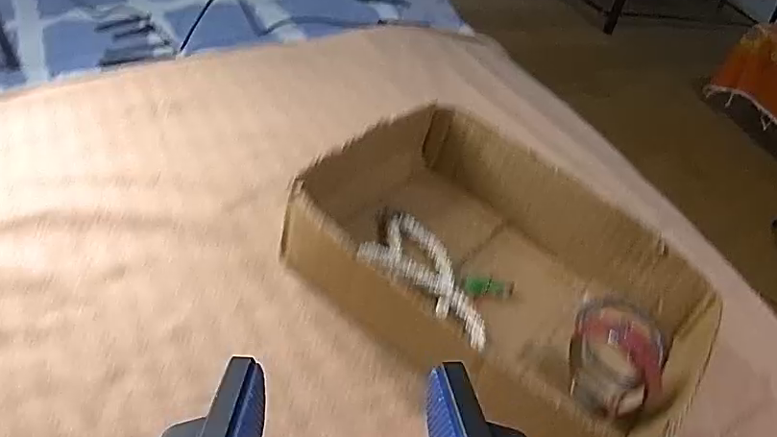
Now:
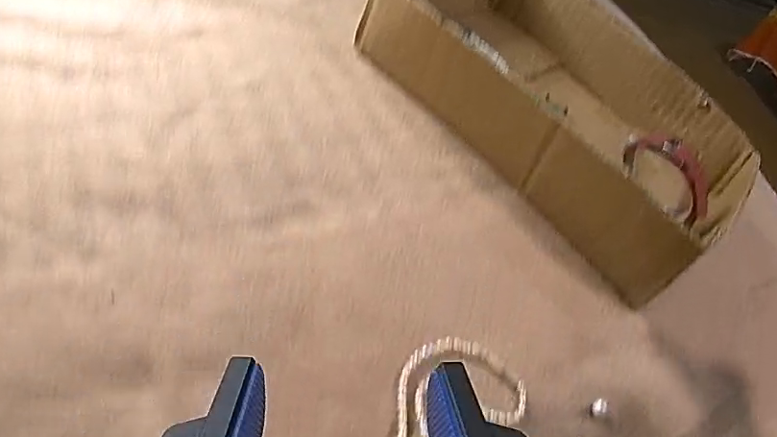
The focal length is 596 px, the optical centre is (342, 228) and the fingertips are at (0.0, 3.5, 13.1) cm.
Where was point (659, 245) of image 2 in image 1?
out of view
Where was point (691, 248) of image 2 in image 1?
out of view
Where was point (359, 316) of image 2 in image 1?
out of view
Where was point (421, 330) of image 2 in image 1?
out of view
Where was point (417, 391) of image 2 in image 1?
out of view
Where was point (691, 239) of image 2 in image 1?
out of view
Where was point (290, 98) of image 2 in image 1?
[216, 342]
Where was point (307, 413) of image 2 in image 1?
out of view
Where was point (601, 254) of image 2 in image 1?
out of view
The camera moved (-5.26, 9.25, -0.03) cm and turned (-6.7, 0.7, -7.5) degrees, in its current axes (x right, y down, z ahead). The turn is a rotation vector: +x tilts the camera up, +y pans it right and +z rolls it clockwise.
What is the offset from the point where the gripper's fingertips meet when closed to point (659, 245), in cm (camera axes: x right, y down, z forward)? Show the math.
Match in image 1: out of view, so can't triangulate
Depth by eye: about 28.2 cm
Right of the camera: about 16.7 cm
Down from the camera: about 0.9 cm
Offset = (right, down, depth) - fingertips = (16.7, 0.9, 28.2) - (0.0, 3.5, 13.1) = (16.7, -2.6, 15.1) cm
Between the fingers? no
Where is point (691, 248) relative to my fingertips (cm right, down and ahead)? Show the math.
Match in image 1: out of view, so can't triangulate
Depth by eye: about 26.8 cm
Right of the camera: about 17.9 cm
Down from the camera: about 1.0 cm
Offset = (right, down, depth) - fingertips = (17.9, 1.0, 26.8) - (0.0, 3.5, 13.1) = (17.9, -2.5, 13.7) cm
Between the fingers? no
